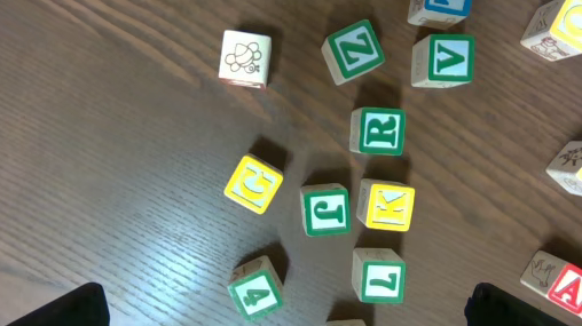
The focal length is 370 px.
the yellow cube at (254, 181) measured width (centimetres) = 3.0
